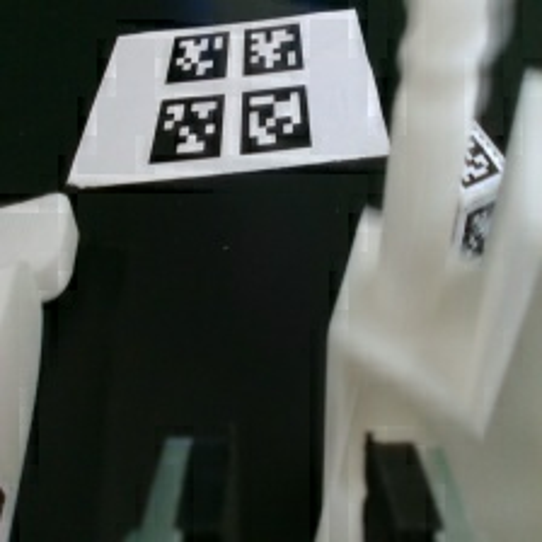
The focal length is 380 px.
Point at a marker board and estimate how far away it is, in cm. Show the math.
Pixel: (231, 97)
Opposite edges: (90, 115), (374, 83)
Apparent size = √((374 - 90)² + (115 - 83)²) = 286 px
Physical size ≈ 21.4 cm
Depth = focal length · physical size / apparent size = 380 · 21.4 / 286 = 28.4 cm
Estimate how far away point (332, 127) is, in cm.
26.5
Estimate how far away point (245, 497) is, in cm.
15.2
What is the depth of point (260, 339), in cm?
18.6
